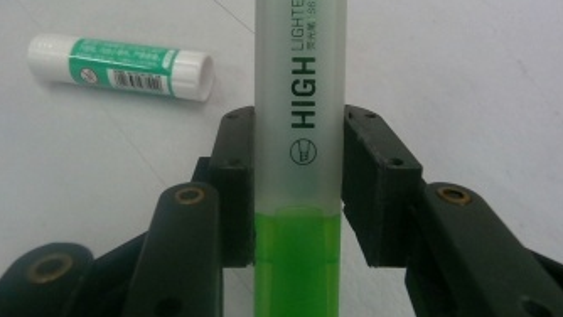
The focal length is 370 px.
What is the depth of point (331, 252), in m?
0.081
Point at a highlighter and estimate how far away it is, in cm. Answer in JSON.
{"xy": [300, 83], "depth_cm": 8.0}
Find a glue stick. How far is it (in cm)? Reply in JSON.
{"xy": [118, 66], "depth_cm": 18.2}
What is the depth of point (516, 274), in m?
0.052
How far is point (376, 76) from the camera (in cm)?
19.6
